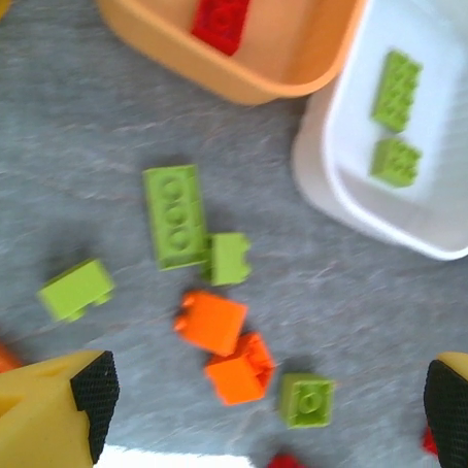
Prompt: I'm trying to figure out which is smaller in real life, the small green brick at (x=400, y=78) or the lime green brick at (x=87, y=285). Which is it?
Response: the lime green brick

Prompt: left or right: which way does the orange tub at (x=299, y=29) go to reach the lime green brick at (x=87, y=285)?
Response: left

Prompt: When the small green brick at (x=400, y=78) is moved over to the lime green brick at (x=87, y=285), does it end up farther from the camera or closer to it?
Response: closer

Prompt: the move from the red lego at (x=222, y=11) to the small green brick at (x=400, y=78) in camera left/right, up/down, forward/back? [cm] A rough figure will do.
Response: 14 cm to the right / 2 cm down / 8 cm forward

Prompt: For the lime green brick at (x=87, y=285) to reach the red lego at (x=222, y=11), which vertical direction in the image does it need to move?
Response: up

